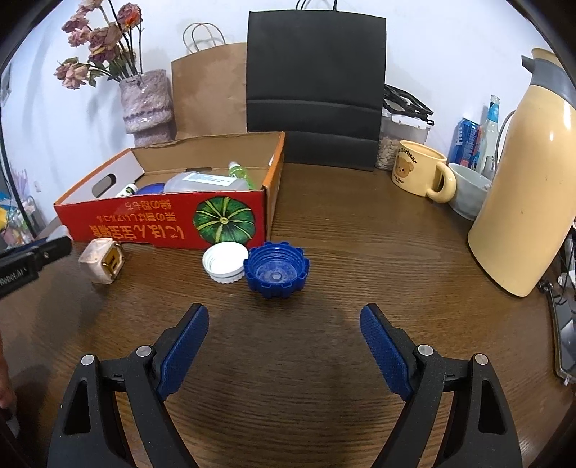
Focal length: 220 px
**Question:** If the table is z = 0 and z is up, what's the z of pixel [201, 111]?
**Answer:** 4.2 in

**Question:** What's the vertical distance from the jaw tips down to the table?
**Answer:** 1.4 in

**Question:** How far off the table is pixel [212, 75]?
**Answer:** 7.4 in

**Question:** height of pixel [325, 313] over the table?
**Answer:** 0.0 in

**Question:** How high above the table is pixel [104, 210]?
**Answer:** 2.2 in

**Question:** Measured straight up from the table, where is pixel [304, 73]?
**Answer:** 7.0 in

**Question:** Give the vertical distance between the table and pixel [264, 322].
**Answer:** 0.0 in

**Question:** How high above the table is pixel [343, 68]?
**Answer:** 7.6 in

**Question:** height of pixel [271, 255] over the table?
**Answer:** 0.7 in

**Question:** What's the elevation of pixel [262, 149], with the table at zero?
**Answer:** 1.5 in

